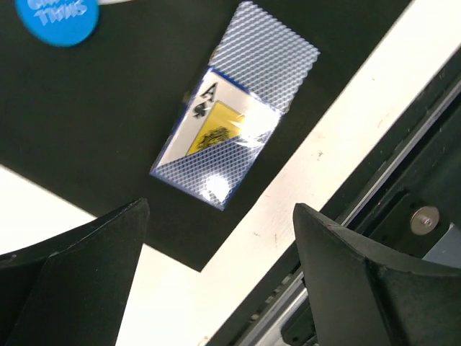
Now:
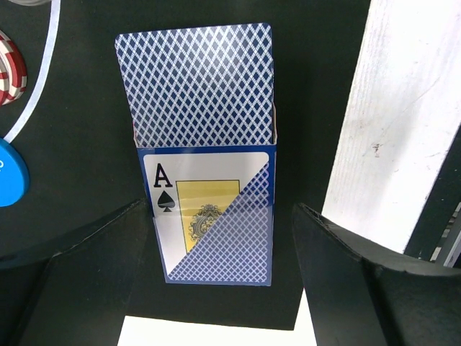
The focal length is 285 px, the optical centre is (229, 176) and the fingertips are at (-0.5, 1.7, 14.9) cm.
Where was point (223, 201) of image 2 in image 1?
[234, 131]
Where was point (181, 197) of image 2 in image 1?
[211, 113]
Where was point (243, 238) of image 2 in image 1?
[226, 165]
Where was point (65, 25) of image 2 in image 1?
out of view
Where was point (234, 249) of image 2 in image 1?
[215, 171]
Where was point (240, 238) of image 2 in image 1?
[224, 164]
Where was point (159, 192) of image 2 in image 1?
[201, 101]
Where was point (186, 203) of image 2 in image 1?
[211, 119]
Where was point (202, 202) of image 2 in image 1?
[221, 124]
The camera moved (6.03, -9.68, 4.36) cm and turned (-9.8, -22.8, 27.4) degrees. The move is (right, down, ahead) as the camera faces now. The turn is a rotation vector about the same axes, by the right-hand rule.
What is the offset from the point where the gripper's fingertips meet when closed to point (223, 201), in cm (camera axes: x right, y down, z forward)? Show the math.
Match in image 1: (234, 131)
Lens distortion: small
Corrected for the turn = (234, 131) rotated by (9.8, 22.8, -27.4) degrees = (315, 49)
Parallax in y = 49 − 201 = -152 px
Pixels from centre = 49 − 176 = -127 px
Depth = (focal length × move down − pixels from centre × move ahead) ÷ parallax = (285 × (-9.68) − (-127) × 4.36) ÷ (-152) = (-2758.8 − (-553.72)) ÷ (-152) = -2205.08 ÷ (-152) = 14.5 cm
Right of the camera = (x − centre x) × depth ÷ focal length = (223 − 229) × 14.5 ÷ 285 = -0.3 cm
Down from the camera = (y − centre y) × depth ÷ focal length = (201 − 176) × 14.5 ÷ 285 = 1.3 cm
Offset = (right, down, depth) − fingertips = (-0.3, 1.3, 14.5) − (-0.5, 1.7, 14.9) = (0.2, -0.4, -0.4) cm
If I closed now, would that point be between the fingertips? yes
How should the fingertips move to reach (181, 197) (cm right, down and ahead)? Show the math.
Match in image 1: (211, 113)
Lens distortion: small
Corrected for the turn = (211, 113) rotated by (9.8, 22.8, -27.4) degrees = (283, 46)
Parallax in y = 46 − 197 = -151 px
Pixels from centre = 46 − 176 = -130 px
Depth = (focal length × move down − pixels from centre × move ahead) ÷ parallax = (285 × (-9.68) − (-130) × 4.36) ÷ (-151) = (-2758.8 − (-566.8)) ÷ (-151) = -2192 ÷ (-151) = 14.5 cm
Right of the camera = (x − centre x) × depth ÷ focal length = (181 − 229) × 14.5 ÷ 285 = -2.4 cm
Down from the camera = (y − centre y) × depth ÷ focal length = (197 − 176) × 14.5 ÷ 285 = 1.1 cm
Offset = (right, down, depth) − fingertips = (-2.4, 1.1, 14.5) − (-0.5, 1.7, 14.9) = (-1.9, -0.6, -0.4) cm
If I closed now, would that point be between the fingertips? yes
